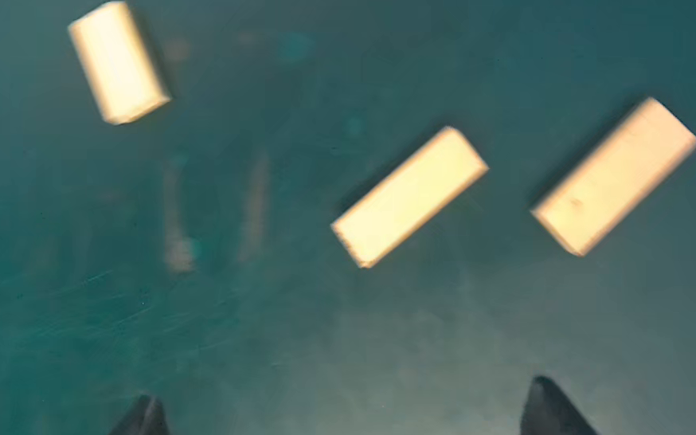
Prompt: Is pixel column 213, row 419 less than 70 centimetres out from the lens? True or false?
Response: true

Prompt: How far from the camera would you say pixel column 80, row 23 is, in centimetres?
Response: 28.5 centimetres

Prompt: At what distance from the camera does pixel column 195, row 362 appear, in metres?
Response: 0.289 metres

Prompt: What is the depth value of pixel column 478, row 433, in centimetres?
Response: 27.4 centimetres

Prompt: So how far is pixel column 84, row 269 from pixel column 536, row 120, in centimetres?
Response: 25.2 centimetres

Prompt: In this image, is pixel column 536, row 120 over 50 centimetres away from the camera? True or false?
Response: false

